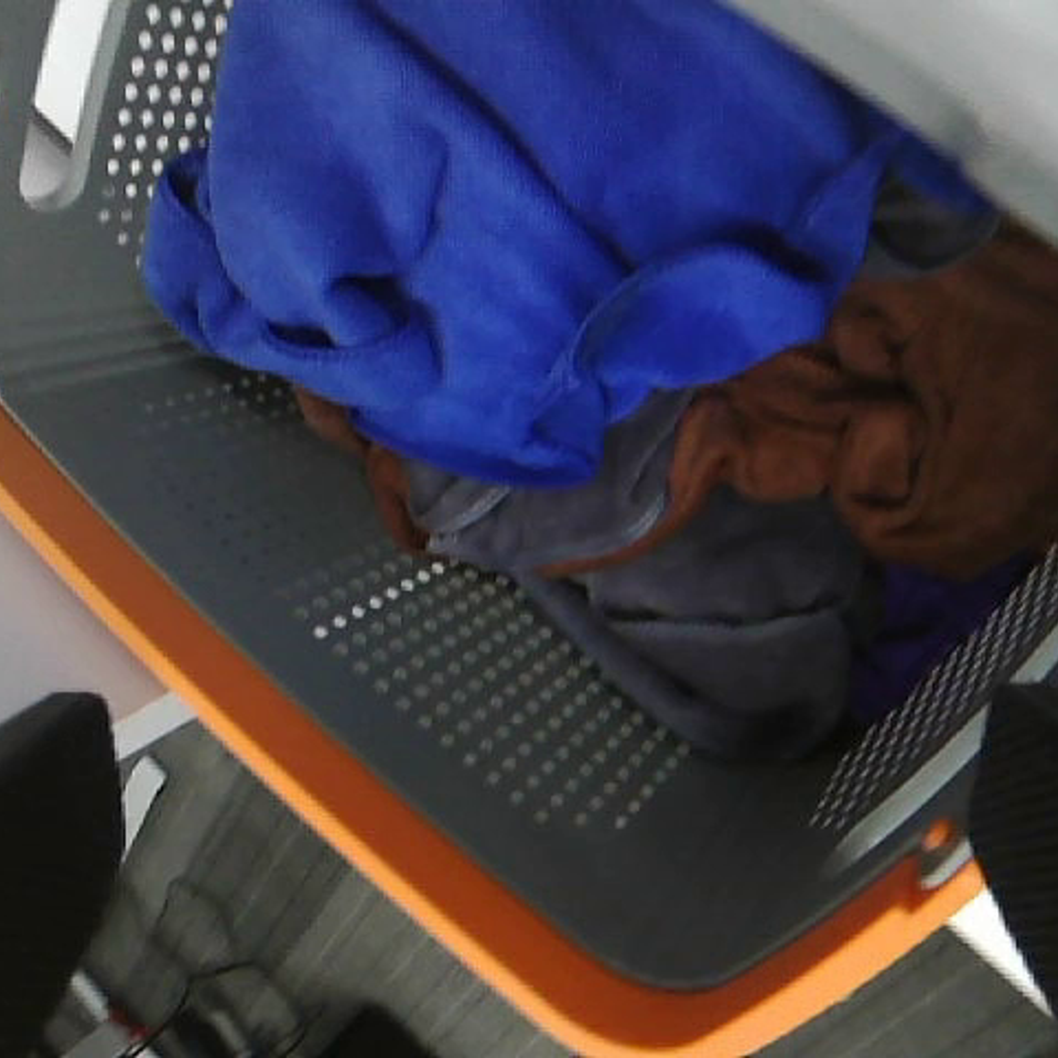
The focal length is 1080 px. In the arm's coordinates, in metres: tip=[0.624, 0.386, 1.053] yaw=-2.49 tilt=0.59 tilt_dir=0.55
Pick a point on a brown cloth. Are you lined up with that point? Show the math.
Brown cloth: pixel (926, 422)
Going straight down, the gripper lands at: (1038, 352)
Error right in the picture ≈ -0.031 m
Error up in the picture ≈ -0.028 m
Picture right, in the arm's axes = (cos(yaw), sin(yaw)) = (cos(-2.49), sin(-2.49)) = (-0.795, -0.606)
Picture up, in the arm's axes = (-sin(yaw), cos(yaw)) = (0.606, -0.795)
Move = error right * picture right + error up * picture up = -0.031 * (-0.795, -0.606) + (-0.028) * (0.606, -0.795) = (0.008, 0.041) m
New position = tip + move = (0.624, 0.386) + (0.008, 0.041) = (0.632, 0.427) m
Length of the move = sqrt(0.008^2 + 0.041^2) = 0.042 m
Lined up (within 0.02 m)? 0.042 >= 0.02, so no
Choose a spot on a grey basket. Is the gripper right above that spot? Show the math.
Grey basket: pixel (179, 463)
Going straight down, the gripper lands at: (1038, 352)
Error right in the picture ≈ -0.282 m
Error up in the picture ≈ -0.059 m
Picture right, in the arm's axes = (cos(yaw), sin(yaw)) = (cos(-2.49), sin(-2.49)) = (-0.795, -0.606)
Picture up, in the arm's axes = (-sin(yaw), cos(yaw)) = (0.606, -0.795)
Move = error right * picture right + error up * picture up = -0.282 * (-0.795, -0.606) + (-0.059) * (0.606, -0.795) = (0.188, 0.218) m
New position = tip + move = (0.624, 0.386) + (0.188, 0.218) = (0.812, 0.604) m
Length of the move = sqrt(0.188^2 + 0.218^2) = 0.288 m
Lined up (within 0.02 m)? 0.288 >= 0.02, so no
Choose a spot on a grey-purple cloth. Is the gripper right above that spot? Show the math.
Grey-purple cloth: pixel (728, 607)
Going straight down, the gripper lands at: (1038, 352)
Error right in the picture ≈ -0.087 m
Error up in the picture ≈ -0.101 m
Picture right, in the arm's axes = (cos(yaw), sin(yaw)) = (cos(-2.49), sin(-2.49)) = (-0.795, -0.606)
Picture up, in the arm's axes = (-sin(yaw), cos(yaw)) = (0.606, -0.795)
Move = error right * picture right + error up * picture up = -0.087 * (-0.795, -0.606) + (-0.101) * (0.606, -0.795) = (0.008, 0.133) m
New position = tip + move = (0.624, 0.386) + (0.008, 0.133) = (0.632, 0.519) m
Length of the move = sqrt(0.008^2 + 0.133^2) = 0.133 m
Lined up (within 0.02 m)? 0.133 >= 0.02, so no
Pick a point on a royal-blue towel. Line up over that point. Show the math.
Royal-blue towel: pixel (510, 210)
Going straight down, the gripper lands at: (1038, 352)
Error right in the picture ≈ -0.166 m
Error up in the picture ≈ 0.041 m
Picture right, in the arm's axes = (cos(yaw), sin(yaw)) = (cos(-2.49), sin(-2.49)) = (-0.795, -0.606)
Picture up, in the arm's axes = (-sin(yaw), cos(yaw)) = (0.606, -0.795)
Move = error right * picture right + error up * picture up = -0.166 * (-0.795, -0.606) + 0.041 * (0.606, -0.795) = (0.157, 0.068) m
New position = tip + move = (0.624, 0.386) + (0.157, 0.068) = (0.781, 0.454) m
Length of the move = sqrt(0.157^2 + 0.068^2) = 0.171 m
Lined up before moving (within 0.02 m)? 0.171 >= 0.02, so no
